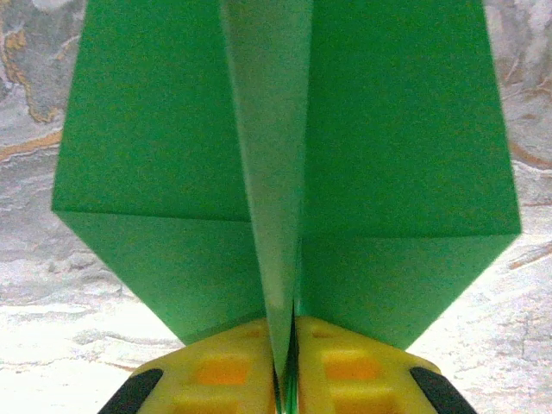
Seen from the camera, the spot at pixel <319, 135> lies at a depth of 70 millimetres.
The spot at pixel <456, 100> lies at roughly 68 millimetres from the camera.
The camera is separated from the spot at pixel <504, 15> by 80 millimetres.
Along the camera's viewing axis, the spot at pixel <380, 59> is 67 millimetres out.
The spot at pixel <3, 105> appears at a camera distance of 76 millimetres.
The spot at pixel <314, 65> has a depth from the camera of 68 millimetres.
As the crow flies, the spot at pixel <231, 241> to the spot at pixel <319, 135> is 29 millimetres.
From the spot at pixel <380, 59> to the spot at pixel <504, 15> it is 39 millimetres.
